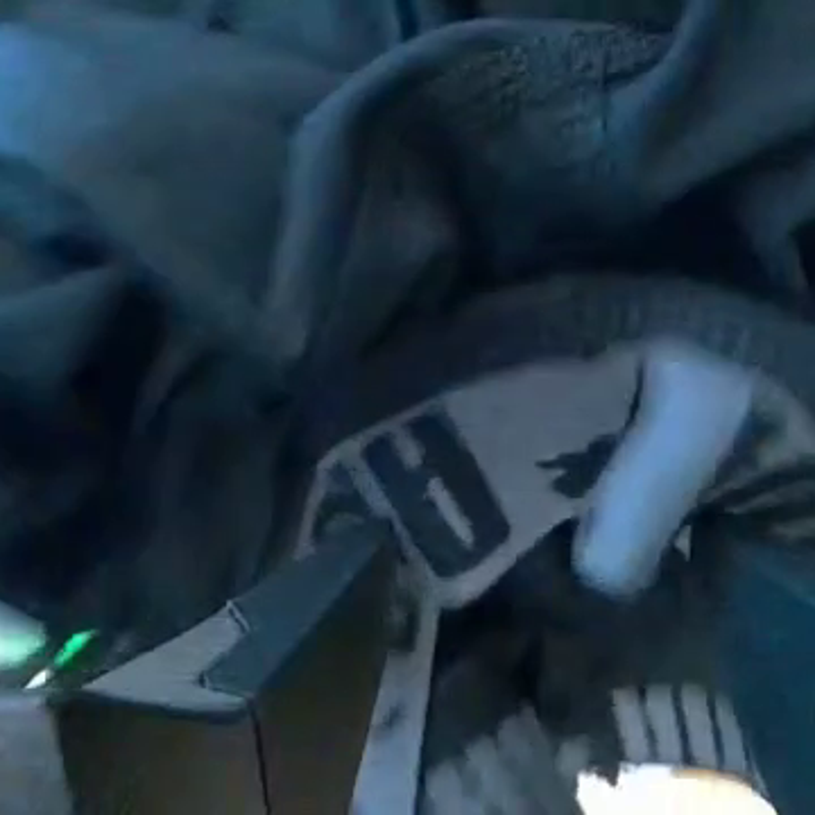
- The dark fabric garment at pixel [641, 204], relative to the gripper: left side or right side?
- right
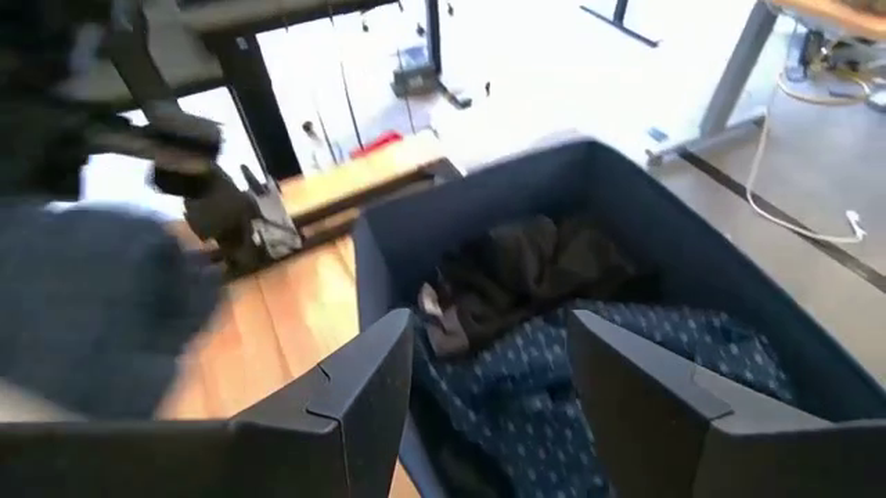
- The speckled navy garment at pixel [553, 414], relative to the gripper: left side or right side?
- right
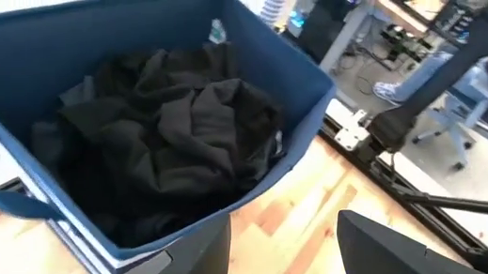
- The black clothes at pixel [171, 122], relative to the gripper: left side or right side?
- left
